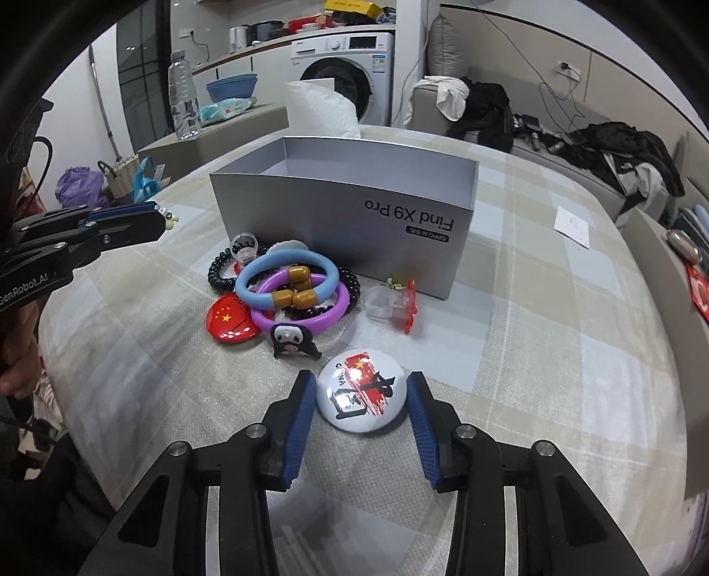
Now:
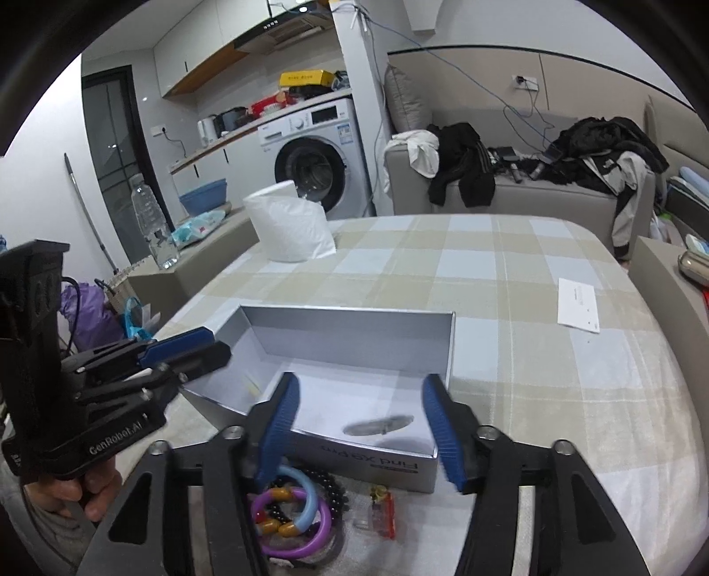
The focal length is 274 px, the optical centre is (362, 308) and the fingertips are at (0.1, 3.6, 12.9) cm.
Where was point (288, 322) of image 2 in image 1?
[324, 154]
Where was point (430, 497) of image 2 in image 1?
[443, 303]
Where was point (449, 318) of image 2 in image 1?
[474, 165]
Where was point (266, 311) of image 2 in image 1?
[306, 143]
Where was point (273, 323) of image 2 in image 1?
[309, 156]
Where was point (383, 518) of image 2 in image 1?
[402, 304]
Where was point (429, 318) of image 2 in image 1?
[456, 160]
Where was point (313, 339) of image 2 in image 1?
[345, 168]
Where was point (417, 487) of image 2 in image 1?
[431, 291]
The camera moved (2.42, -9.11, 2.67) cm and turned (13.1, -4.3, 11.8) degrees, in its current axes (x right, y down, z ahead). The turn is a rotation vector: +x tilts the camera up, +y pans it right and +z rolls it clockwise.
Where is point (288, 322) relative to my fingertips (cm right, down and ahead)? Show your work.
In image 1: (324, 154)
Lens distortion: too large to triangulate
Depth by eye ≈ 22.1 cm
Right of the camera ≈ -6.2 cm
Down from the camera ≈ 1.1 cm
Offset = (right, down, depth) - fingertips = (-6.2, 1.1, 22.1) - (0.1, 3.6, 12.9) = (-6.3, -2.5, 9.2) cm
Between the fingers? no
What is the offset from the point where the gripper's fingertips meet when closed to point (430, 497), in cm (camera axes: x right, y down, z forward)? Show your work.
In image 1: (443, 303)
Lens distortion: too large to triangulate
Depth by eye ≈ 13.2 cm
Right of the camera ≈ 4.1 cm
Down from the camera ≈ 11.3 cm
Offset = (right, down, depth) - fingertips = (4.1, 11.3, 13.2) - (0.1, 3.6, 12.9) = (4.0, 7.7, 0.3) cm
Between the fingers? no
